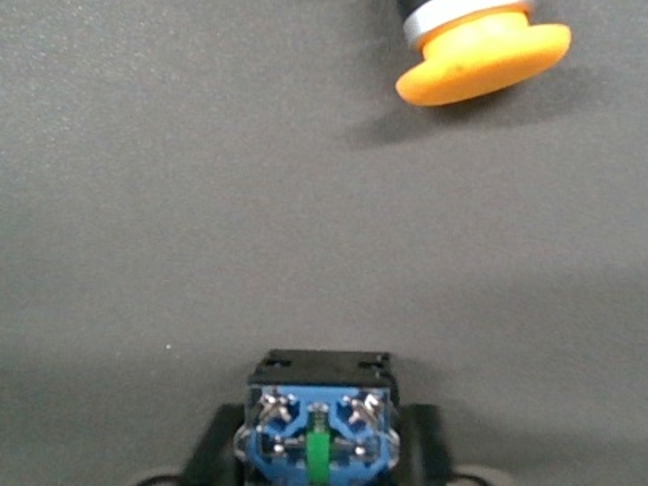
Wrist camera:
How far does the camera sit from the yellow-capped button? Answer: 13.5cm or so.
How far into the scene is the spot at (487,43), counting from the camera? Answer: Approximately 12.6cm.
Given 10cm, is the spot at (618,467) nearer the camera than that? (Y/N) Answer: N
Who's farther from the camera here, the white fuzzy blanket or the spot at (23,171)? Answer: I can't find the white fuzzy blanket in this picture.
